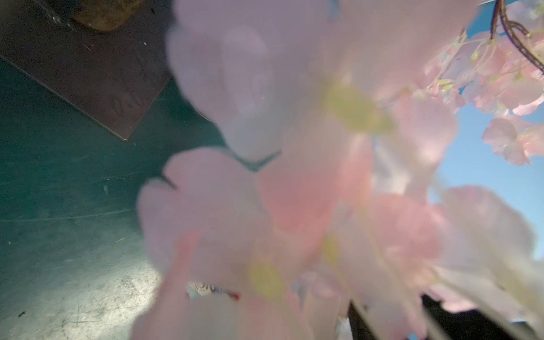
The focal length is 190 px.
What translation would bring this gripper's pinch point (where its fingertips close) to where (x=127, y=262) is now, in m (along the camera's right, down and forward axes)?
(-0.128, 0.017, 0.077)

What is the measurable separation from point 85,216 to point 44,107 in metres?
0.073

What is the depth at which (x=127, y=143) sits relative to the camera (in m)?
0.159

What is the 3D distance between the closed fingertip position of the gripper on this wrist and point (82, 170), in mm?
157

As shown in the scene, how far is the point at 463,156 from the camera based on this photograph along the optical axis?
1.476ft

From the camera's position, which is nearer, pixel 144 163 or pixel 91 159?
pixel 91 159

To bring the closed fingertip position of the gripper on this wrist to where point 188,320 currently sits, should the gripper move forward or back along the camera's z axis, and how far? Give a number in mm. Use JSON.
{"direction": "back", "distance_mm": 27}

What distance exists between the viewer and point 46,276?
13.3cm

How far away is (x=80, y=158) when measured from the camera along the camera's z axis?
13.9 centimetres

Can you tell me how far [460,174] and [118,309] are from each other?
0.677 metres

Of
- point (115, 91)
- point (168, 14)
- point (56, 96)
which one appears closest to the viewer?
point (56, 96)

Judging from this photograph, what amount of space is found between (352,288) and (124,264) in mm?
189

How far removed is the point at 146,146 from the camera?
0.171 metres

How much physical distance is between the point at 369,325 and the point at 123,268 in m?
0.197

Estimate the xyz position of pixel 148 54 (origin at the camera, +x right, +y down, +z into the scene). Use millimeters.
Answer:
(-103, -102, 163)

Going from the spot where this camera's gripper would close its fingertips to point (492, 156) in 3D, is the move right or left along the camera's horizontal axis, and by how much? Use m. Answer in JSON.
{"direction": "right", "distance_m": 0.509}

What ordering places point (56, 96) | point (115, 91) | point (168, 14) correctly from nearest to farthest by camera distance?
point (56, 96) < point (115, 91) < point (168, 14)

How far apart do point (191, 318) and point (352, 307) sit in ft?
0.227

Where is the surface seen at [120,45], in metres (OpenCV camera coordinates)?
(-0.115, -0.100, 0.148)

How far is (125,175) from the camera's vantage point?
0.162 metres

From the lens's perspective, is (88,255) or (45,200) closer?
(45,200)

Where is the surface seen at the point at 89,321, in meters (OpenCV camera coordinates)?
(-0.148, 0.107, 0.156)

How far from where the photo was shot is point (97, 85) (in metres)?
0.141

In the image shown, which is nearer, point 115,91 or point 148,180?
point 115,91

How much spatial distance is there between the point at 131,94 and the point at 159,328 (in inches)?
6.47

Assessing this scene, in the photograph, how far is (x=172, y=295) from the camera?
13.7cm

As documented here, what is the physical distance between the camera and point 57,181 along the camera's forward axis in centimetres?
13.1
